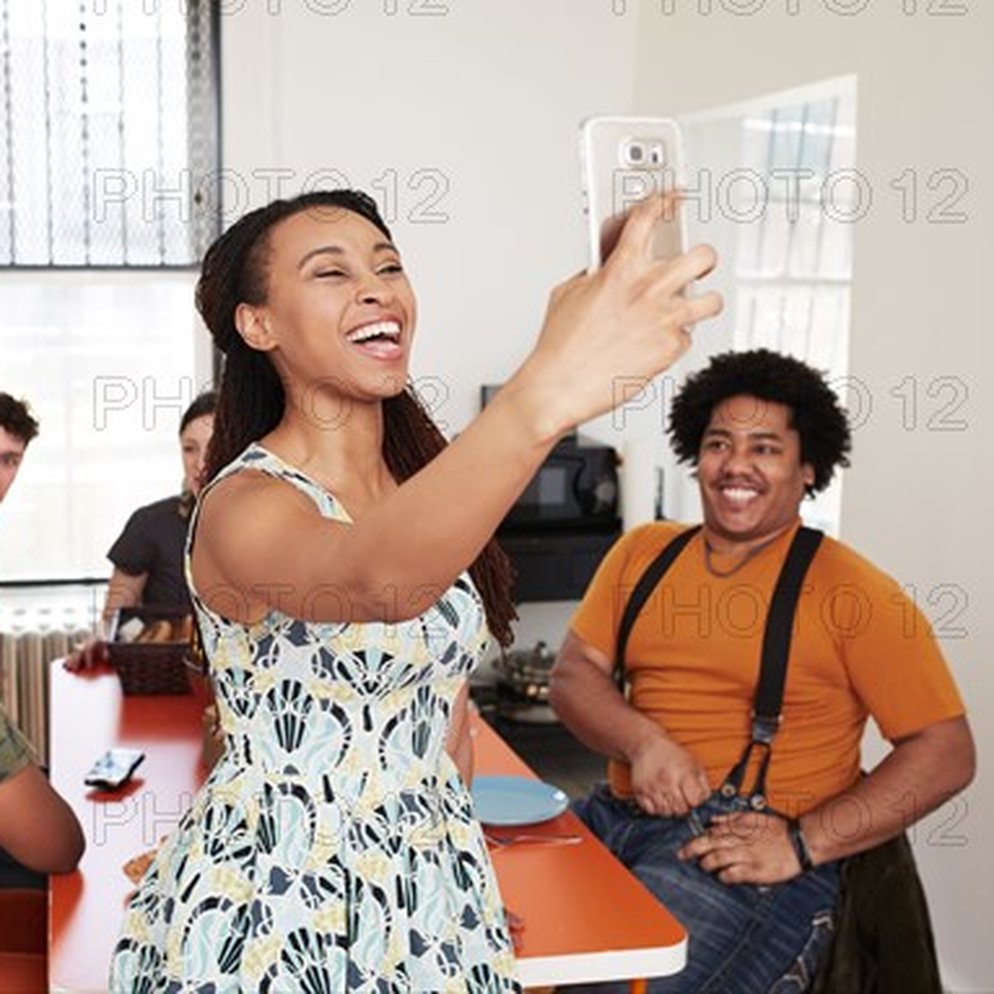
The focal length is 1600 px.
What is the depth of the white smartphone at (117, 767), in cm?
242.2
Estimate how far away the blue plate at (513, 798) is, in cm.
224.4
